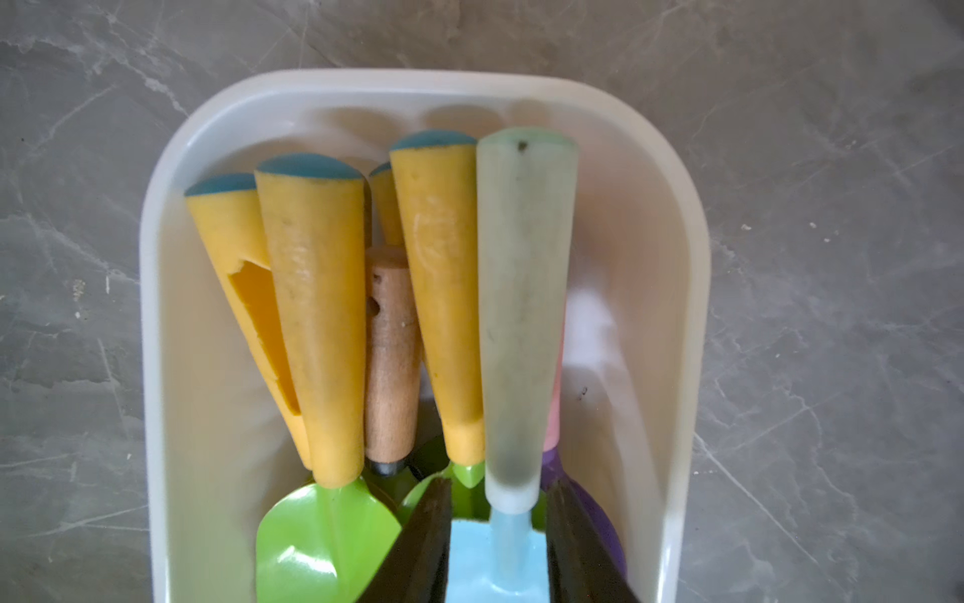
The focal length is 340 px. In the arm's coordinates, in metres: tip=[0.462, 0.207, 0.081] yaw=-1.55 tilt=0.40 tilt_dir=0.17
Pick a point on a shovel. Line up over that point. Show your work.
Shovel: at (329, 530)
Spot straight below the gripper: (495, 477)
Offset right in the image ≈ -0.066 m
Offset up in the image ≈ -0.037 m
Image right, in the arm's axes = (cos(yaw), sin(yaw)) = (cos(-1.55), sin(-1.55)) = (0.021, -1.000)
Image up, in the arm's axes = (-sin(yaw), cos(yaw)) = (1.000, 0.021)
Move = offset right × image right + offset up × image up = -0.066 × (0.021, -1.000) + (-0.037) × (1.000, 0.021) = (-0.038, 0.065) m
New position = tip + move = (0.462, 0.207) + (-0.038, 0.065) = (0.424, 0.272) m
Length of the move = √((-0.038)² + 0.065²) = 0.075 m
Lined up before moving (within 0.02 m)? 0.075 ≥ 0.02, so no
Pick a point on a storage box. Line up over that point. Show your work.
Storage box: at (222, 459)
Spot straight below the gripper: (495, 477)
Offset right in the image ≈ -0.102 m
Offset up in the image ≈ -0.007 m, after correcting for the viewing angle (in raw pixels, the point is above the landing spot)
Image right, in the arm's axes = (cos(yaw), sin(yaw)) = (cos(-1.55), sin(-1.55)) = (0.021, -1.000)
Image up, in the arm's axes = (-sin(yaw), cos(yaw)) = (1.000, 0.021)
Move = offset right × image right + offset up × image up = -0.102 × (0.021, -1.000) + (-0.007) × (1.000, 0.021) = (-0.009, 0.102) m
New position = tip + move = (0.462, 0.207) + (-0.009, 0.102) = (0.453, 0.309) m
Length of the move = √((-0.009)² + 0.102²) = 0.102 m
Lined up before moving (within 0.02 m)? 0.102 ≥ 0.02, so no
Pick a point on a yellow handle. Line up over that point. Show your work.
Yellow handle: at (309, 189)
Spot straight below the gripper: (495, 477)
Offset right in the image ≈ -0.045 m
Offset up in the image ≈ 0.077 m
Image right, in the arm's axes = (cos(yaw), sin(yaw)) = (cos(-1.55), sin(-1.55)) = (0.021, -1.000)
Image up, in the arm's axes = (-sin(yaw), cos(yaw)) = (1.000, 0.021)
Move = offset right × image right + offset up × image up = -0.045 × (0.021, -1.000) + 0.077 × (1.000, 0.021) = (0.076, 0.047) m
New position = tip + move = (0.462, 0.207) + (0.076, 0.047) = (0.538, 0.254) m
Length of the move = √(0.076² + 0.047²) = 0.089 m
Lined up before moving (within 0.02 m)? 0.089 ≥ 0.02, so no
